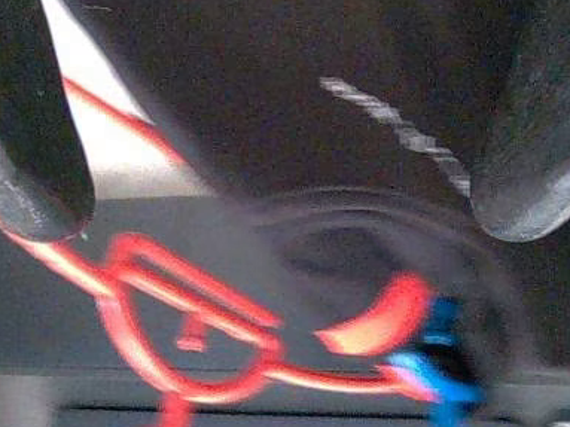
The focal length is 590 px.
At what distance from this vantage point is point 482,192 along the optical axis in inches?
3.97

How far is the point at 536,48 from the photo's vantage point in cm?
8.3

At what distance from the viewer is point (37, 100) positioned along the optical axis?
0.080 m

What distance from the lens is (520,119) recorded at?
0.087 meters

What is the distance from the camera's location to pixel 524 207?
8.8cm

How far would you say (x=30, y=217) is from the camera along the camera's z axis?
0.259 feet

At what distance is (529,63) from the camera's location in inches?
3.35

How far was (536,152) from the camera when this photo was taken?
3.21 inches

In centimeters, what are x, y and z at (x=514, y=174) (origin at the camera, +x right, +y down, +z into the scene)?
(3.4, -0.6, 8.9)

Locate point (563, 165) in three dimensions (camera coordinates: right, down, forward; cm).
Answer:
(3.5, -0.6, 7.5)

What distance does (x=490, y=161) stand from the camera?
98 millimetres
